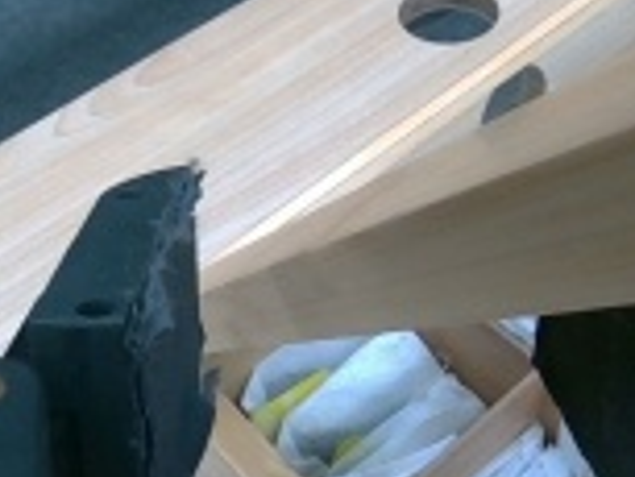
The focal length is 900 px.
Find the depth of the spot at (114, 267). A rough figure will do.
0.09 metres

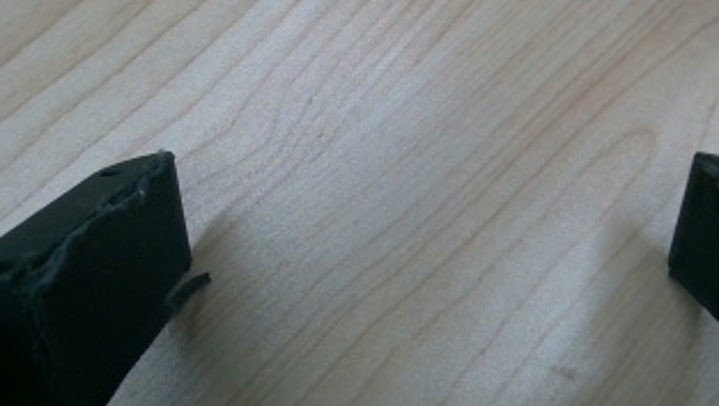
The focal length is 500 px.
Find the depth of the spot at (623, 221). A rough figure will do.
0.10 metres

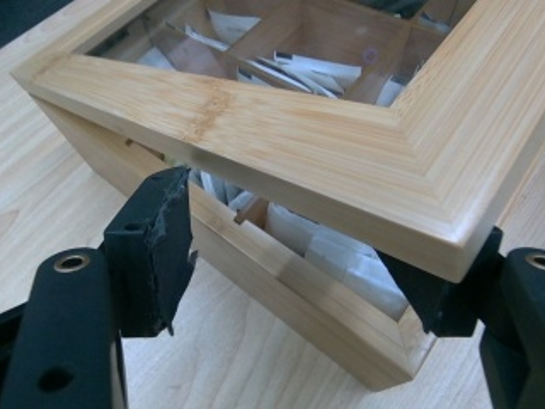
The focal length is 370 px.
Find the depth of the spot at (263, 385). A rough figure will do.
0.18 metres

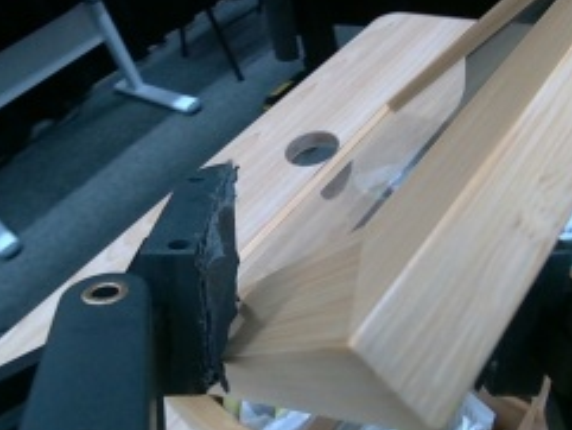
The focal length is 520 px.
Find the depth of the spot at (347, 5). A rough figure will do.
1.41 metres

